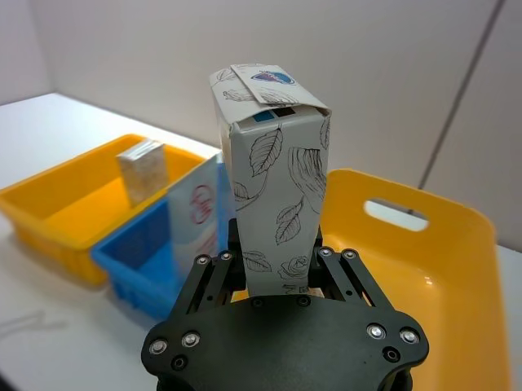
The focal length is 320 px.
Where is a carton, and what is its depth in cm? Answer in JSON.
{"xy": [274, 124], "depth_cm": 10.1}
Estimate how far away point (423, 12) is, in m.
0.378
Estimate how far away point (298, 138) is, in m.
0.104
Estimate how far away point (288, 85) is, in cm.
12.3
